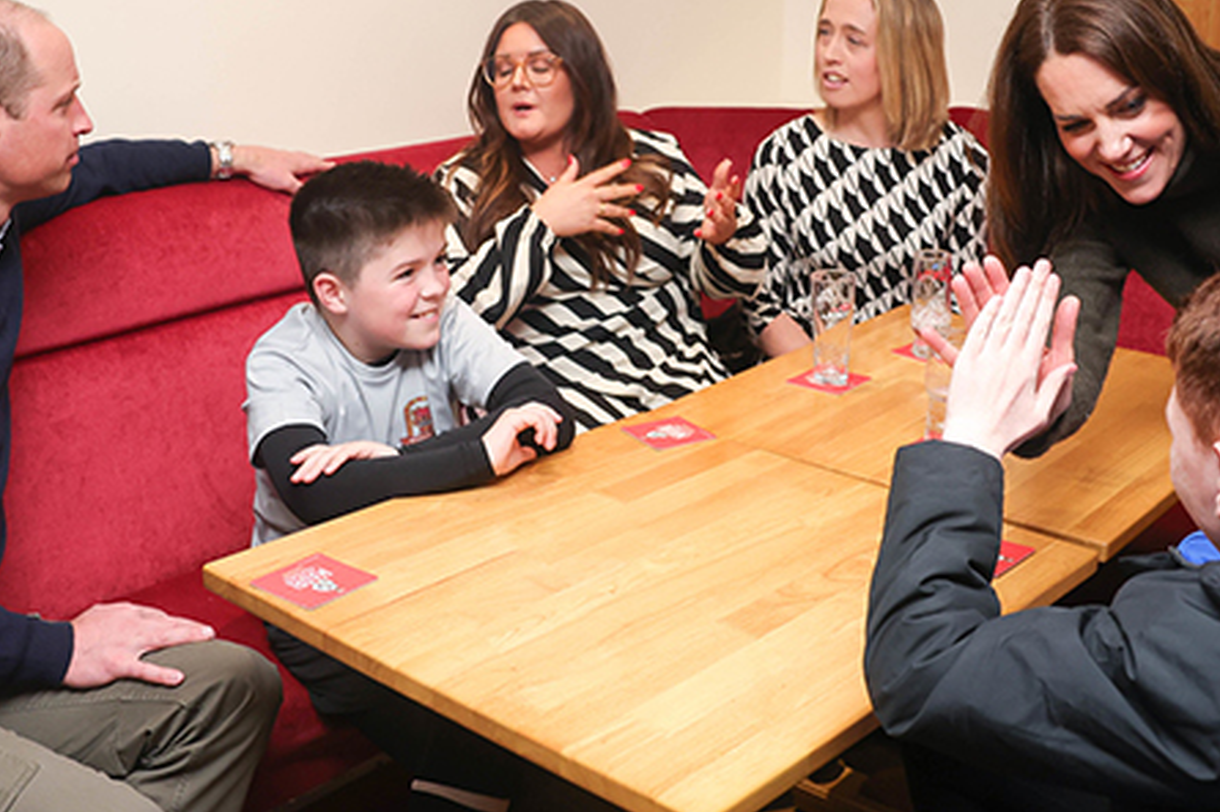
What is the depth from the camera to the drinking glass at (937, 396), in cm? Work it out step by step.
Opposite edges: (940, 356), (929, 440)
Real span across the view ≈ 12.1 cm
Span in the image = √((940 − 929)² + (440 − 356)²) = 85 px
Focal length ≈ 1460 px
Distance from the camera = focal length × real span / span in the image = 1460 × 12.1 / 85 = 207.8 cm
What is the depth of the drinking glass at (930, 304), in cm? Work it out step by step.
Opposite edges: (933, 247), (933, 361)
Real span across the view ≈ 17.9 cm
Span in the image = 361 − 247 = 114 px
Distance from the camera = focal length × real span / span in the image = 1460 × 17.9 / 114 = 229.2 cm
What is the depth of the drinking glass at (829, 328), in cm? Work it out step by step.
Opposite edges: (832, 268), (832, 386)
Real span across the view ≈ 19.0 cm
Span in the image = 386 − 268 = 118 px
Distance from the camera = focal length × real span / span in the image = 1460 × 19.0 / 118 = 235.1 cm
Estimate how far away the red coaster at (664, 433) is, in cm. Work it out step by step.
Opposite edges: (625, 430), (714, 436)
Real span across the view ≈ 13.0 cm
Span in the image = √((714 − 625)² + (436 − 430)²) = 89 px
Distance from the camera = focal length × real span / span in the image = 1460 × 13.0 / 89 = 213.3 cm
